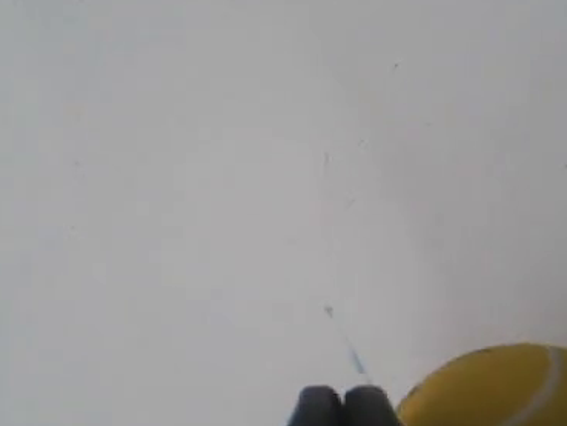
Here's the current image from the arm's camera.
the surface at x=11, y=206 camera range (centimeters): 27.6
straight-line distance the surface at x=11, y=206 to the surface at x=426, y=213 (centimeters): 15.7
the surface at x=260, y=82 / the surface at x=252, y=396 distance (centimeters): 9.3
